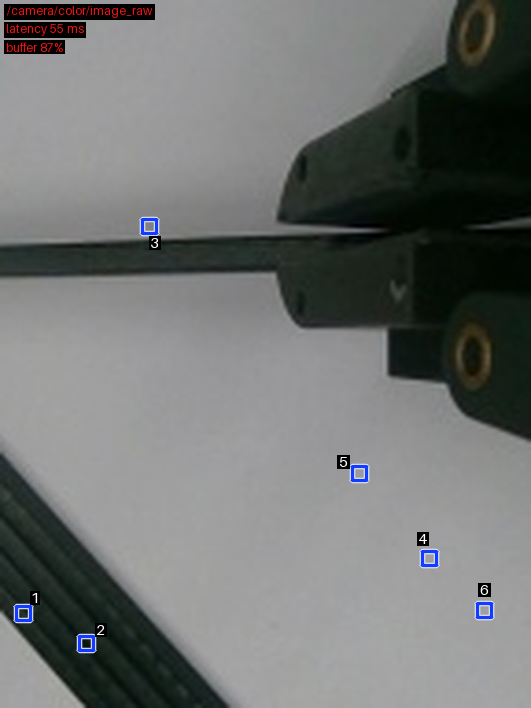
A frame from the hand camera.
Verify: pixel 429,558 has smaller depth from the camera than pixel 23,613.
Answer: Yes
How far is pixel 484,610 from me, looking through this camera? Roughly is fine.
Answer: Depth: 127 millimeters.
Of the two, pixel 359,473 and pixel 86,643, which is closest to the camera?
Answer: The nearer one is pixel 359,473.
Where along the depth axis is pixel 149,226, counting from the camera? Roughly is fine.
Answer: It's about 147 millimeters away.
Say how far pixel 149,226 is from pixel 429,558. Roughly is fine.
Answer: Just about 76 millimeters.
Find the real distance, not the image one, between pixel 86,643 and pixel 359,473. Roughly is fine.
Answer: It comes to 68 millimeters.
